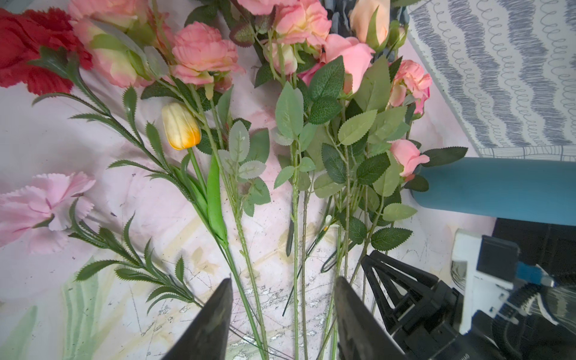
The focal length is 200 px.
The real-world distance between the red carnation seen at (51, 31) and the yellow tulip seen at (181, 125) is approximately four inches.
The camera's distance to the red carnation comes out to six inches.
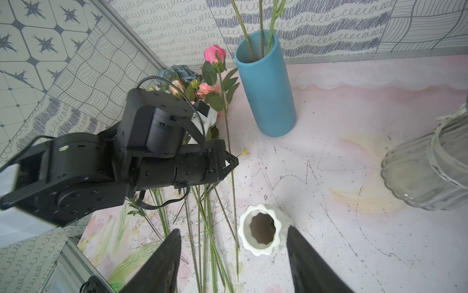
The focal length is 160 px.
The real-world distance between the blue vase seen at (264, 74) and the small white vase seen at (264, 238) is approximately eight inches.
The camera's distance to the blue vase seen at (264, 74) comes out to ten inches.
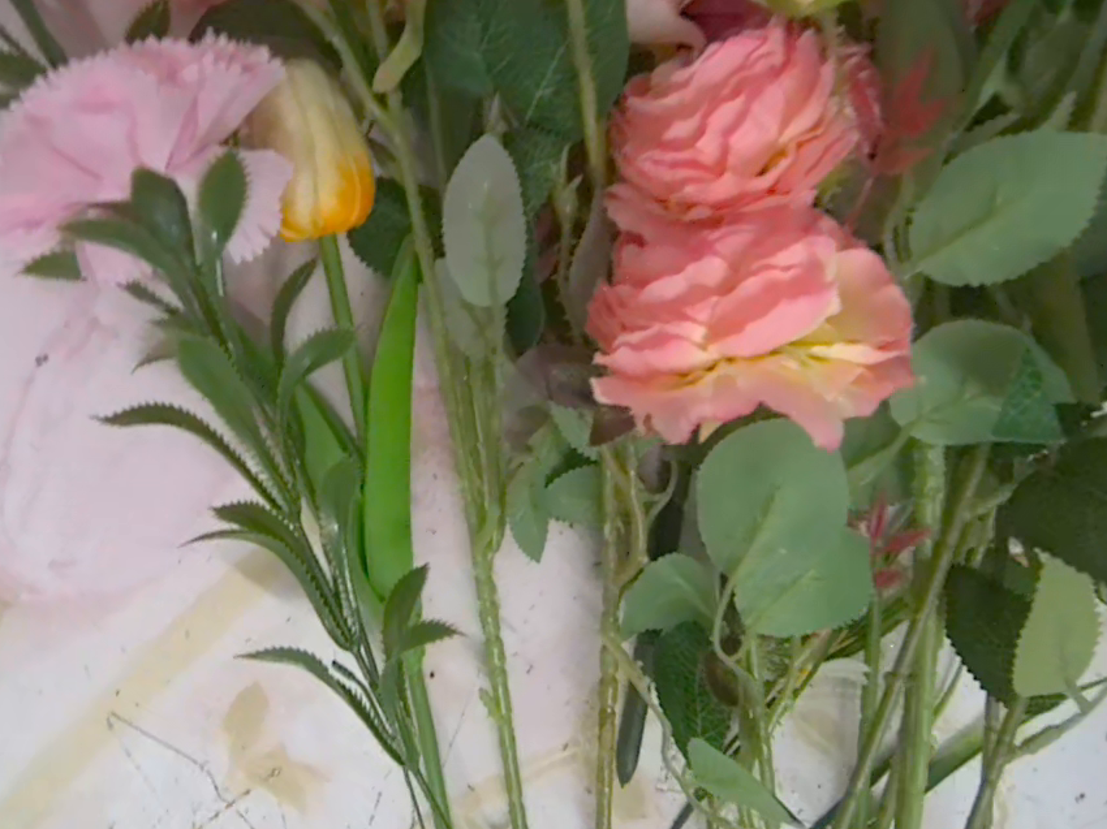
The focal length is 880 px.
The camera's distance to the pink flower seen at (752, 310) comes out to seven inches.
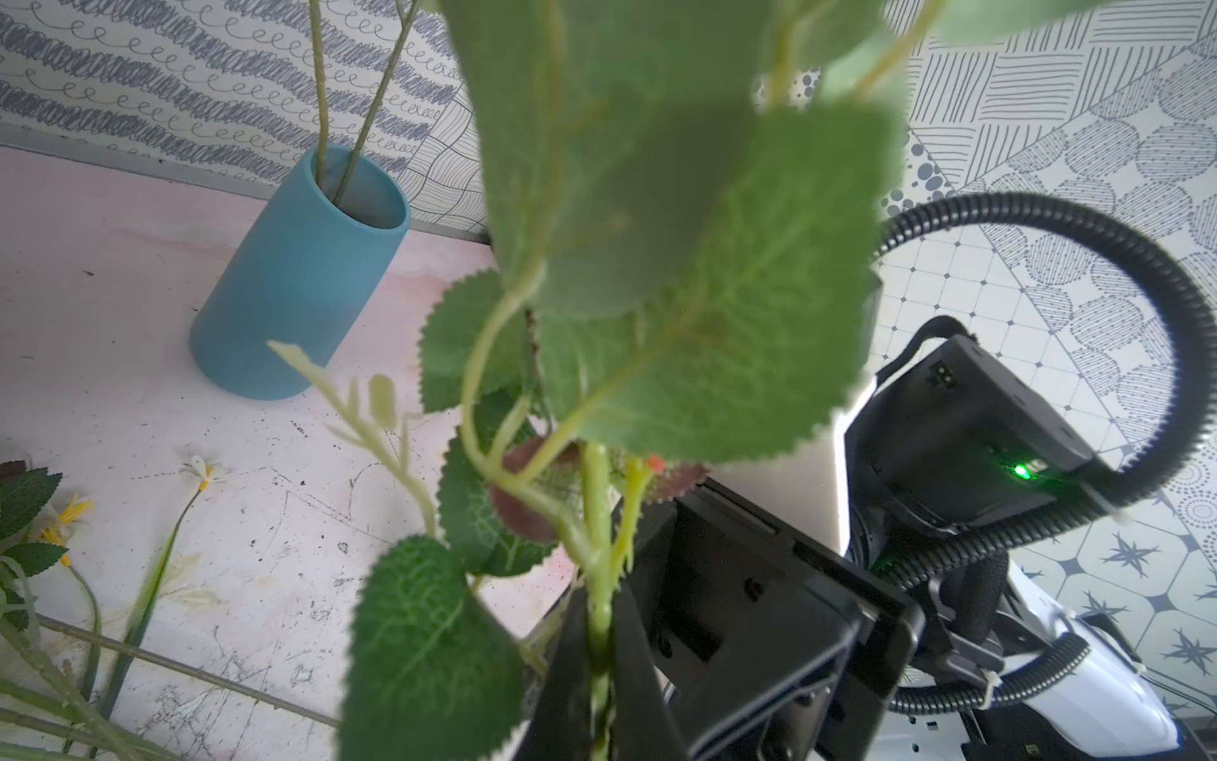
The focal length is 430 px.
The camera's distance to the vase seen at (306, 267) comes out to eleven inches.
